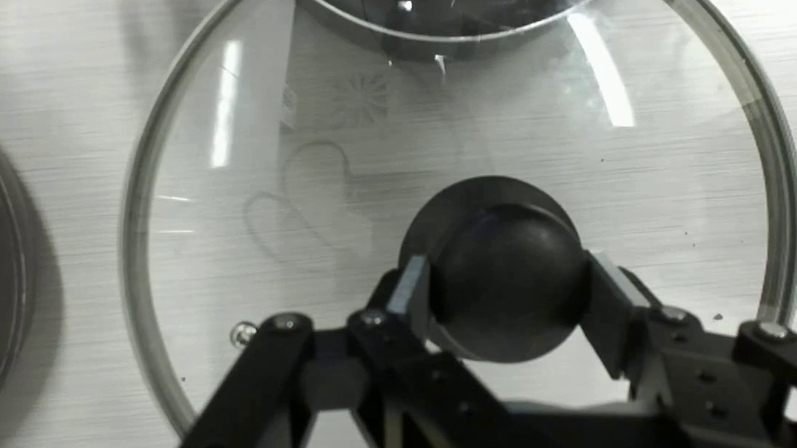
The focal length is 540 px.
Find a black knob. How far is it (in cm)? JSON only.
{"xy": [494, 233], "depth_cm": 15.4}
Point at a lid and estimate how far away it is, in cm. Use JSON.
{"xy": [588, 122], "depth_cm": 36.8}
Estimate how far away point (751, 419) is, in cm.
8.2
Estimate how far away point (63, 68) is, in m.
0.359
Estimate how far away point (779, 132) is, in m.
0.206
